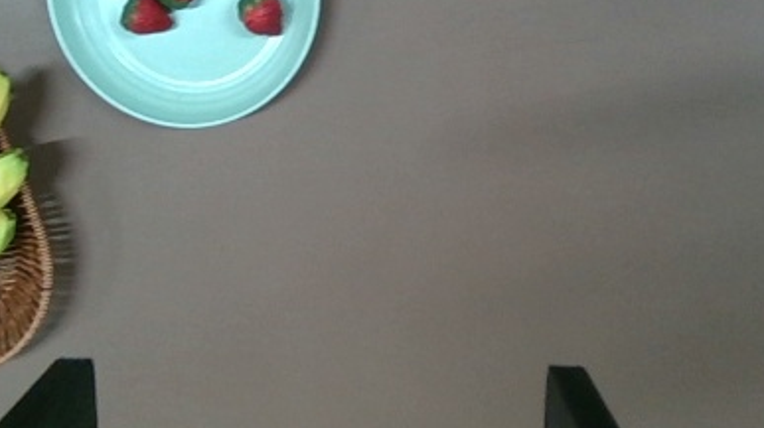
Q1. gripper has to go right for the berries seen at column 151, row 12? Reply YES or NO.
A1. NO

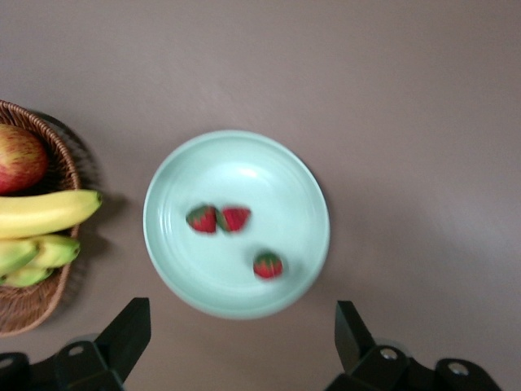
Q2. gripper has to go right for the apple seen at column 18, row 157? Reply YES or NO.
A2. NO

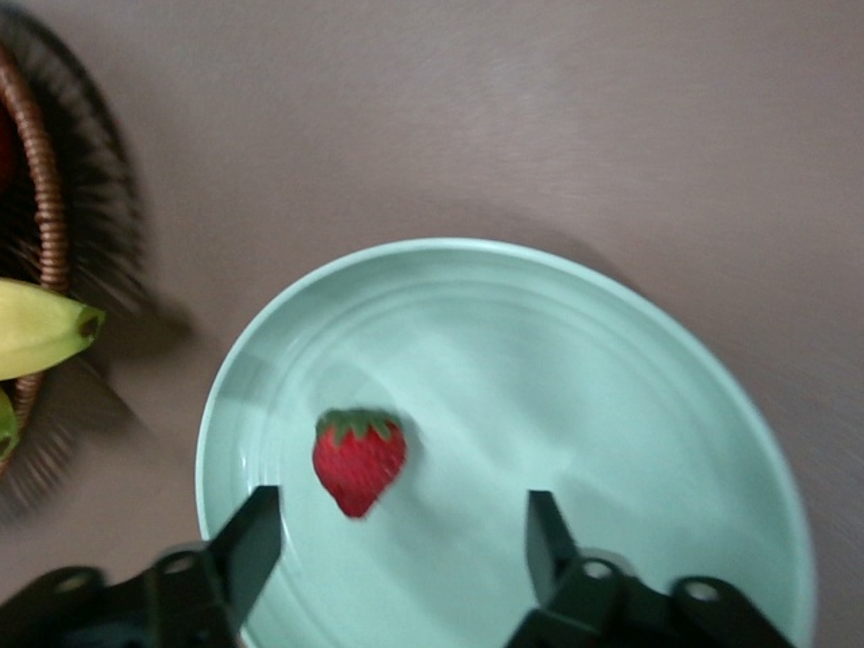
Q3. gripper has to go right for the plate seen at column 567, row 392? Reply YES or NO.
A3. YES

